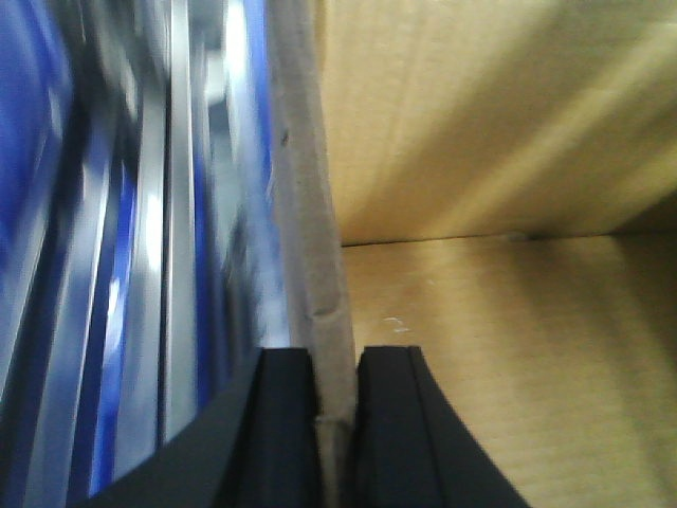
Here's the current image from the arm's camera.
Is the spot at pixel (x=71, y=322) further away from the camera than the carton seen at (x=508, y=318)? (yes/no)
yes
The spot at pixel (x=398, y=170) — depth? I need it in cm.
27
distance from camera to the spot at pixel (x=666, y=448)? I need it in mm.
278
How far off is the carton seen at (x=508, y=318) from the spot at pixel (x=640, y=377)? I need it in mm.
79
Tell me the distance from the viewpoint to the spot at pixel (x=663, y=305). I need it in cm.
33
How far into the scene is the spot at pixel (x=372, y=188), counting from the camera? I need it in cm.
28
